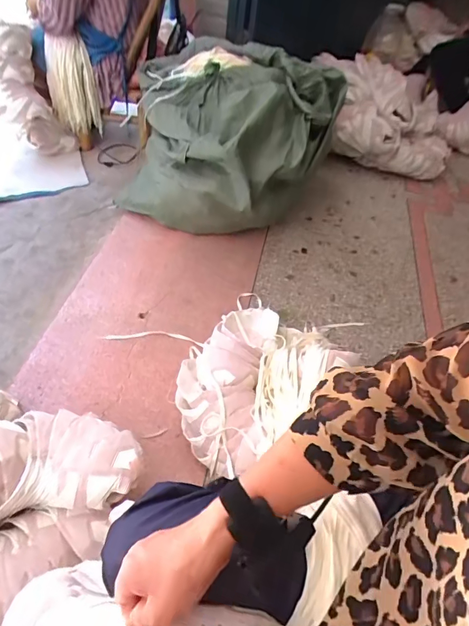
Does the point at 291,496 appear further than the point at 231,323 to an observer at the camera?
No

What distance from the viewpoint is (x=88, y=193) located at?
1.497 metres

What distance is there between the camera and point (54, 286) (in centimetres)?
114.9

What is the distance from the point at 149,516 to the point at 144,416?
0.518 meters

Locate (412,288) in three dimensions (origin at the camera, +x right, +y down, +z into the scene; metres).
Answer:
(0.600, -0.081, 1.320)

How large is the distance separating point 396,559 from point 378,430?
10.9 cm

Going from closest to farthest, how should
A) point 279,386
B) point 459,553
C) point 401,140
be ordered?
1. point 459,553
2. point 279,386
3. point 401,140

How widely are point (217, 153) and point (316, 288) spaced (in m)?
0.522

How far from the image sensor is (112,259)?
1.248m

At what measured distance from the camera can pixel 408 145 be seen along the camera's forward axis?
5.786 feet

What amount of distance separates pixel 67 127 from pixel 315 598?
5.733 ft

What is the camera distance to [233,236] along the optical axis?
4.263ft

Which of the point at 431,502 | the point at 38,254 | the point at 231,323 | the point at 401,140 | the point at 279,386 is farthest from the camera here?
the point at 401,140

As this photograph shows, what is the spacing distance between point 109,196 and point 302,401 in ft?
3.783

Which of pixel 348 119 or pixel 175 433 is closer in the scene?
pixel 175 433

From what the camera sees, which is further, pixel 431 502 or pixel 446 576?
pixel 431 502

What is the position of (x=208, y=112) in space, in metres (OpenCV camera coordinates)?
(-0.081, -0.616, 1.204)

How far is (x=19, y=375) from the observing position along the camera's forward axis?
95.1 cm

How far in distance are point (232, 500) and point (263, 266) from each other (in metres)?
1.041

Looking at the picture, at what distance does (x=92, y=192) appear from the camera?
1.503 m

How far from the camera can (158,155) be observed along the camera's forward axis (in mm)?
1207

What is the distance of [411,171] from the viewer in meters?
1.788

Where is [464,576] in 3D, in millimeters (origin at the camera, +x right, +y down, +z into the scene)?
(131, 150, 223)
